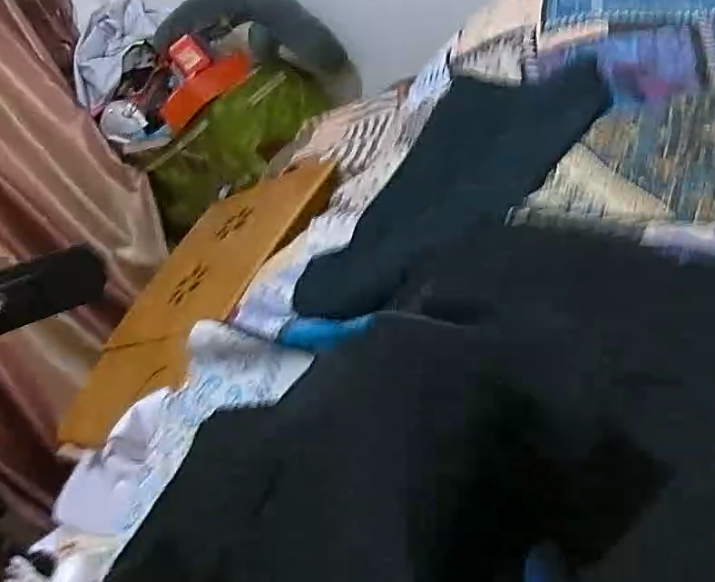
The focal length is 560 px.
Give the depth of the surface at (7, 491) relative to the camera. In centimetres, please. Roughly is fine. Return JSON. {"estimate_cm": 130}
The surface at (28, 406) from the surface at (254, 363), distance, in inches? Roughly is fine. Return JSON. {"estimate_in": 50}
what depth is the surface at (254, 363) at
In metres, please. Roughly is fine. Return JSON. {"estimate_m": 0.47}
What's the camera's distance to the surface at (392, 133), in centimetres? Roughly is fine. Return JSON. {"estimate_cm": 68}
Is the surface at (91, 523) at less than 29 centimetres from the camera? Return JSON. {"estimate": false}
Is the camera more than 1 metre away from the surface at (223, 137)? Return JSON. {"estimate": true}
